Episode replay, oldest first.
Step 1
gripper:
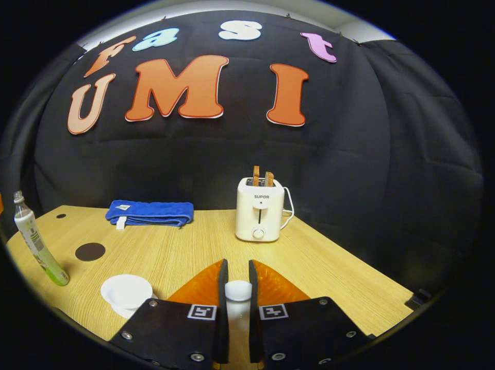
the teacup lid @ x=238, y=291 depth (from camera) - 3.7 inches
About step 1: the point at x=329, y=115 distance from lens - 24.2 inches
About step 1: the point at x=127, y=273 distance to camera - 9.0 inches
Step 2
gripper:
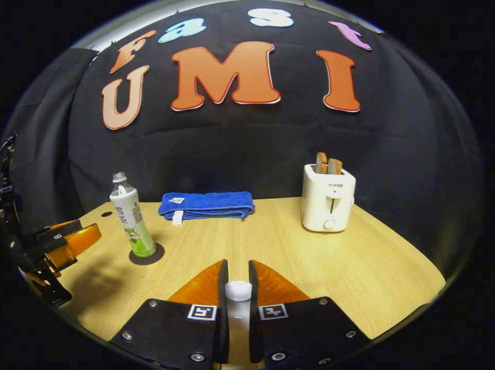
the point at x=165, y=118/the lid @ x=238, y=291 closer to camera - The lid @ x=238, y=291
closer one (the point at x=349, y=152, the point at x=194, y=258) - The point at x=194, y=258
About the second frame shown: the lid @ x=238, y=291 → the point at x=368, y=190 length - 30.4 inches
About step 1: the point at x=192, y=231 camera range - 19.4 inches
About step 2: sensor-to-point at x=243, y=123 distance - 21.5 inches
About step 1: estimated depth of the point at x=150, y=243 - 14.9 inches
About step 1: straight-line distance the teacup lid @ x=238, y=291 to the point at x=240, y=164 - 22.5 inches
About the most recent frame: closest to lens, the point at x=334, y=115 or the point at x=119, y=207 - The point at x=119, y=207
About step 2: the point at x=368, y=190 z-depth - 24.2 inches
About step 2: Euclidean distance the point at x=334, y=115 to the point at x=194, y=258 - 27.1 inches
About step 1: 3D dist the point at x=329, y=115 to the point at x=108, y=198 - 42.4 inches
